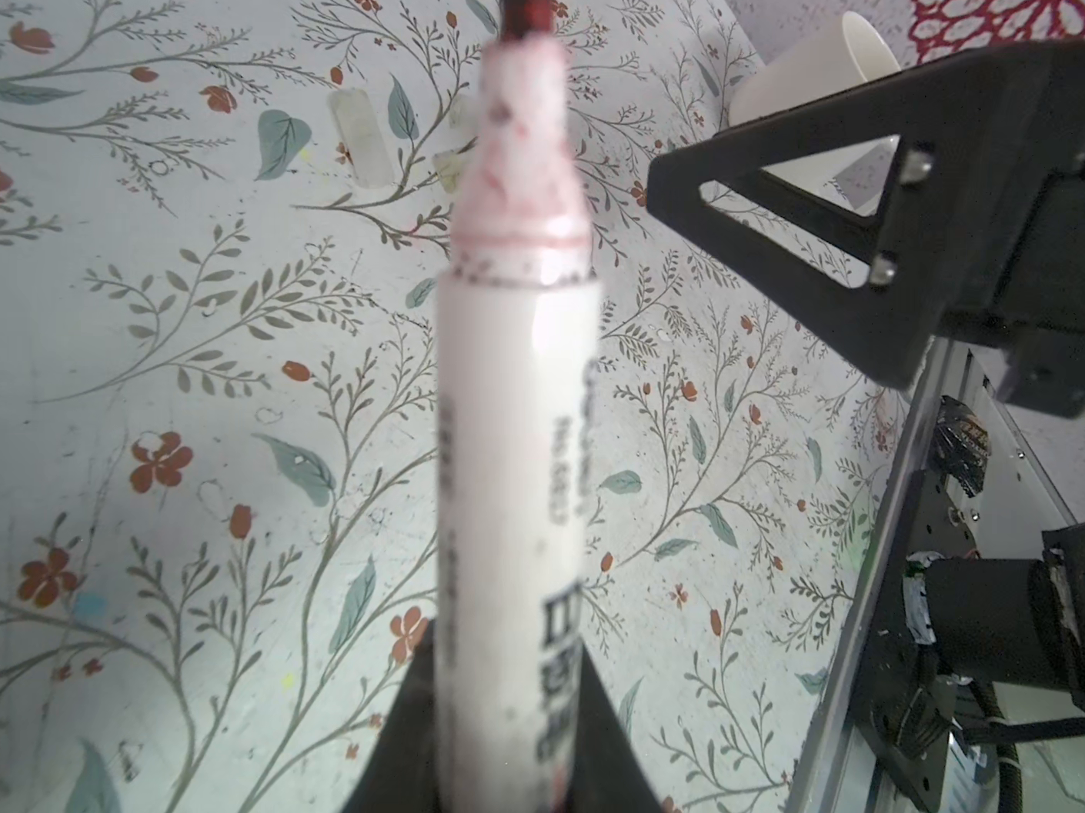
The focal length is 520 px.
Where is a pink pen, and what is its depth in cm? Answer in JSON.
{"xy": [520, 288], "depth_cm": 4.4}
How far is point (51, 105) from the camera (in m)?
0.17
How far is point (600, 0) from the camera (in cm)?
36.2
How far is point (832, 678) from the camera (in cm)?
28.2
